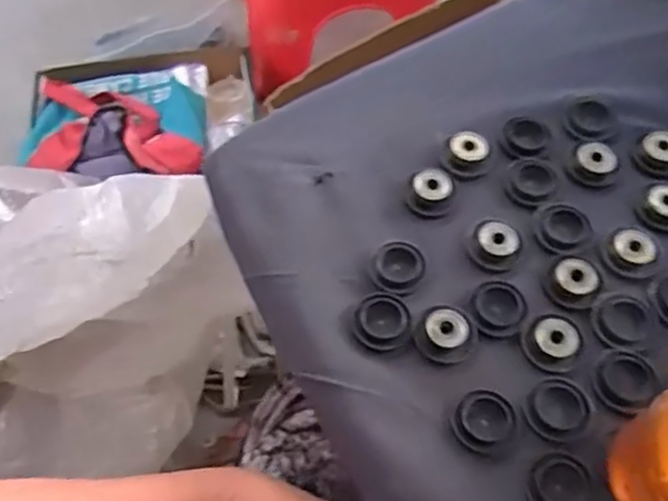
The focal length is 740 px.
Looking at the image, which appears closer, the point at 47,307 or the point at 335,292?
the point at 335,292

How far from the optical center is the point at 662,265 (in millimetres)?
432

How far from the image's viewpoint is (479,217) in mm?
448

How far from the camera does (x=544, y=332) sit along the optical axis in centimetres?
40.4

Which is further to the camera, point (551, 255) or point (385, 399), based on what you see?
point (551, 255)

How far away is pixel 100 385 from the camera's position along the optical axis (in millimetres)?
653

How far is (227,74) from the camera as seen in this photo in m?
1.096

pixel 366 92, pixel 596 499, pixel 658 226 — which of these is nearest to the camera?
pixel 596 499

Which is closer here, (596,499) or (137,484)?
(596,499)

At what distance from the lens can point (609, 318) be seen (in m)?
0.414

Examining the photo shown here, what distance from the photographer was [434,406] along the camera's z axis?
0.392m

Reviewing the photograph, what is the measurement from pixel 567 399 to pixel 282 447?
17.2 cm

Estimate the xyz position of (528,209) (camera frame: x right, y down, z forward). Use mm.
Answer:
(116, -25, 450)

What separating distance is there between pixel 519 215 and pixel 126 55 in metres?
0.775

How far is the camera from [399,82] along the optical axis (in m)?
0.500

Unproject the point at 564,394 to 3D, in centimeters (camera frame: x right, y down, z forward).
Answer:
(11.9, 7.4, 39.0)

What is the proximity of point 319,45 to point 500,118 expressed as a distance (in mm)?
551

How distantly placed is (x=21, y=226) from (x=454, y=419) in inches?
15.70

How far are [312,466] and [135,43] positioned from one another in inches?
31.12

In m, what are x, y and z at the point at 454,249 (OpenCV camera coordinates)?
(0.071, -0.001, 0.438)

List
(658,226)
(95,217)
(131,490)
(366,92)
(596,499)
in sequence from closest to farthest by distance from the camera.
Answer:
(596,499) → (131,490) → (658,226) → (366,92) → (95,217)

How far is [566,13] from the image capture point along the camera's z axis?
52.5 centimetres

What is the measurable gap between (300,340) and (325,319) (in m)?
0.019
